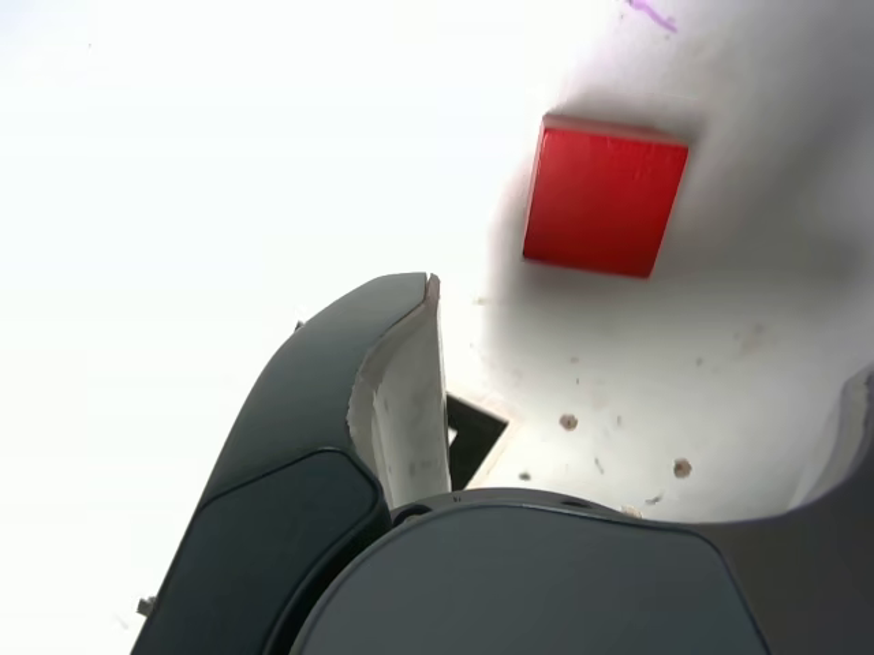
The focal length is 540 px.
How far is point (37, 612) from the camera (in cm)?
40.6
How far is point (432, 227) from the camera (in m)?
0.21
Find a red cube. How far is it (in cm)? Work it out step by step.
Pixel: (605, 198)
Opposite edges: (530, 184), (671, 208)
Apparent size = sqrt((671 - 530)**2 + (208 - 184)**2) = 143 px
Physical size ~ 4.2 cm
Distance = focal length * physical size / apparent size = 540 * 4.2 / 143 = 15.9 cm
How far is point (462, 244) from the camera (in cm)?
21.0
